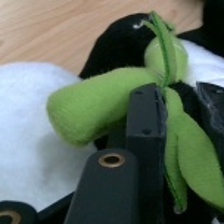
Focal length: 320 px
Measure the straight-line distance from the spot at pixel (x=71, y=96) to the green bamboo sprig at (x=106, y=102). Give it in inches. about 0.4 in
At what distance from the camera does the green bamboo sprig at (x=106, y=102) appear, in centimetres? about 10.2 cm
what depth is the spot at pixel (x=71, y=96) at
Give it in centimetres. about 10.0 cm
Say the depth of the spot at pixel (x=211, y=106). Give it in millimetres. about 91 mm
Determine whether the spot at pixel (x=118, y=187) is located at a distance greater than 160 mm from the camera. nope
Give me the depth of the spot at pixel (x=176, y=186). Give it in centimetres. about 8.3 cm
